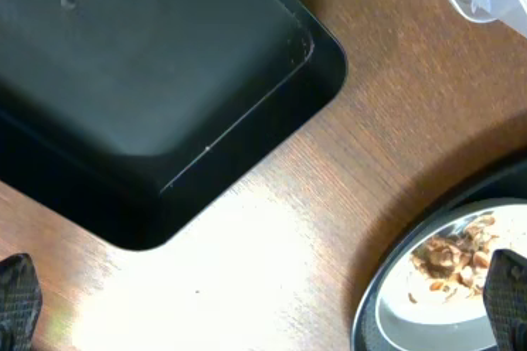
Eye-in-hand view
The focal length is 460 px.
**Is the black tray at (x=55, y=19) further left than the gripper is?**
yep

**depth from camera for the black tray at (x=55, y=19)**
about 26.2 centimetres

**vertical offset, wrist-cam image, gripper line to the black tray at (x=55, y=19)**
up 0.6 centimetres

